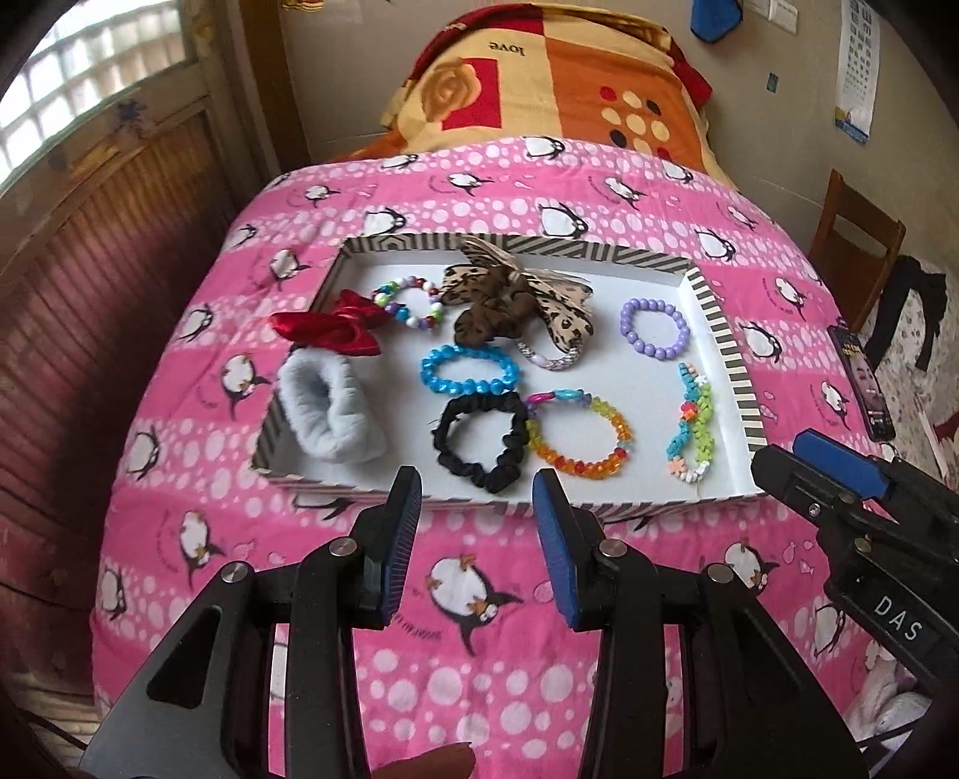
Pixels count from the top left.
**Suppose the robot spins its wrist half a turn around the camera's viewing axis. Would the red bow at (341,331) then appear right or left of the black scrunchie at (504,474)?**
right

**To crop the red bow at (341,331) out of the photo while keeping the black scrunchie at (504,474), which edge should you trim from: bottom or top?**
top

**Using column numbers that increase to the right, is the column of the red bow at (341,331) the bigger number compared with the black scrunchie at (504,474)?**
no

